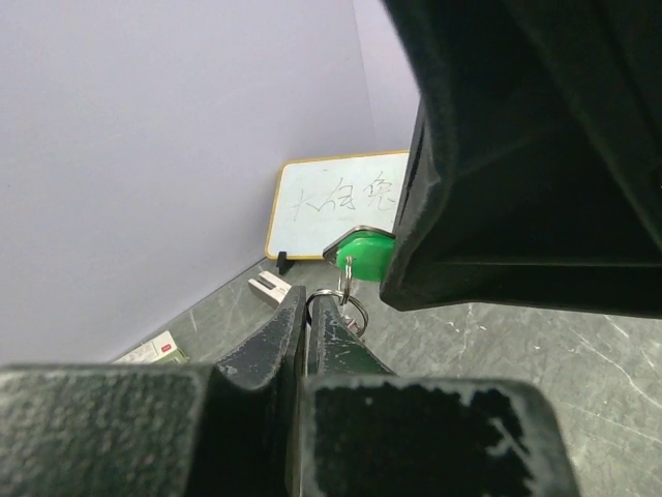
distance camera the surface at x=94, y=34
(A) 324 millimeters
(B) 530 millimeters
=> B
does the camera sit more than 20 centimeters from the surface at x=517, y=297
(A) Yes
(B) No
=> B
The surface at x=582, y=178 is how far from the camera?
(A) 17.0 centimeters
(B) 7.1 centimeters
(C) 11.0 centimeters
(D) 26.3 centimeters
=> B
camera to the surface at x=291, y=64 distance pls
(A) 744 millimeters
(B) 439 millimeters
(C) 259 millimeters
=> A
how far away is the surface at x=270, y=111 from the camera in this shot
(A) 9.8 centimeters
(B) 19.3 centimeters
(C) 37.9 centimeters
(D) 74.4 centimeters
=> D
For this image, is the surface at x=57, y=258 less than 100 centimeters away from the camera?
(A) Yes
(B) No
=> A
